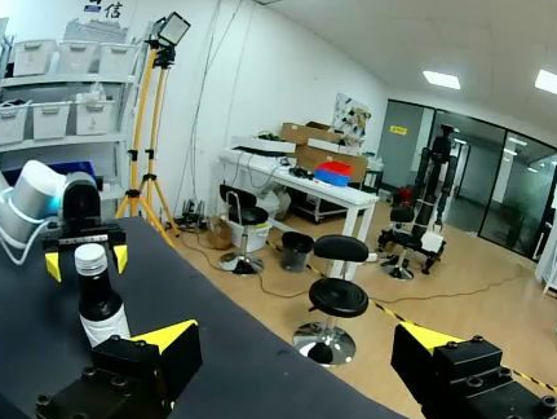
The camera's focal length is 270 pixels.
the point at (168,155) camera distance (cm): 229.0
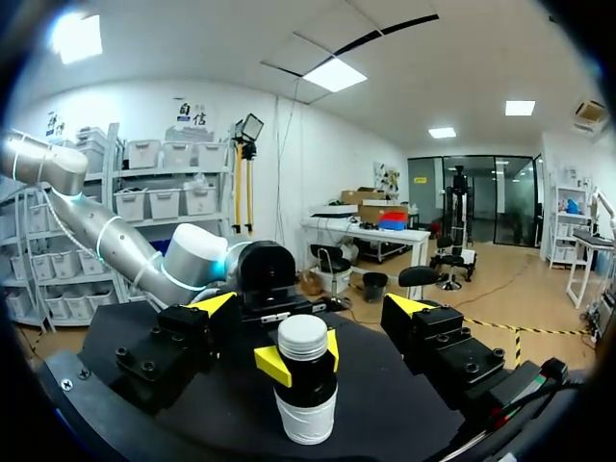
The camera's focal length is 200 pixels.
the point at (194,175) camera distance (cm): 137.9
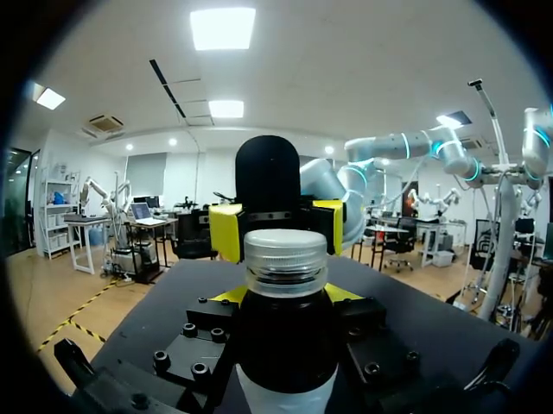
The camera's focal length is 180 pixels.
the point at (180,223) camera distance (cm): 148.7
